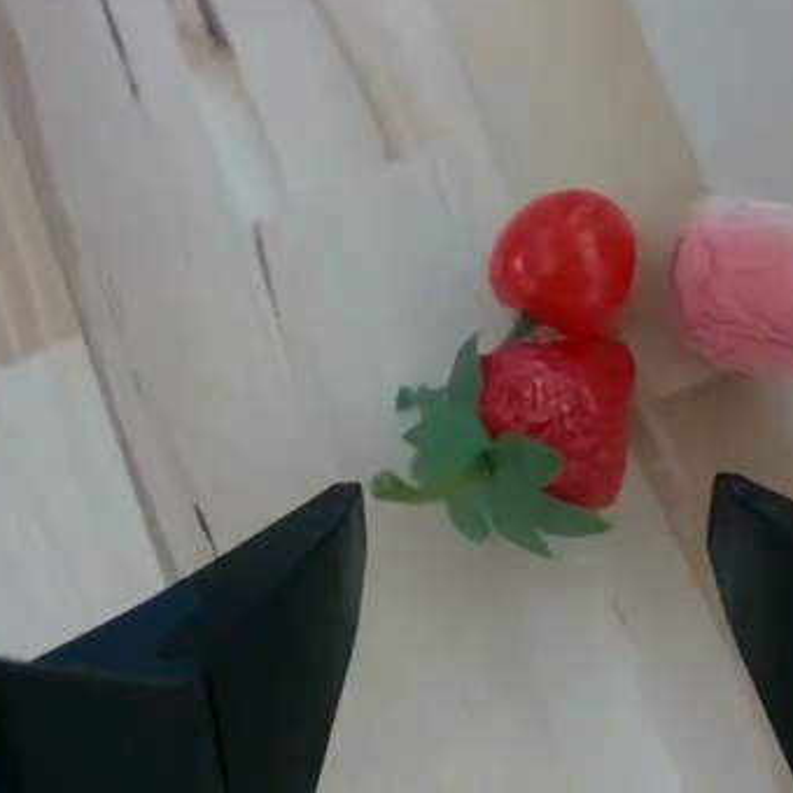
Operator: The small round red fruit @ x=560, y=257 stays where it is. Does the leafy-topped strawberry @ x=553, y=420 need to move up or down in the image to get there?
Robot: up
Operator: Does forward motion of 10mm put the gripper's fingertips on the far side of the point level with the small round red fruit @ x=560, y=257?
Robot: nope
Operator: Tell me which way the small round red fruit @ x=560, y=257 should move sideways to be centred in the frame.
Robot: left
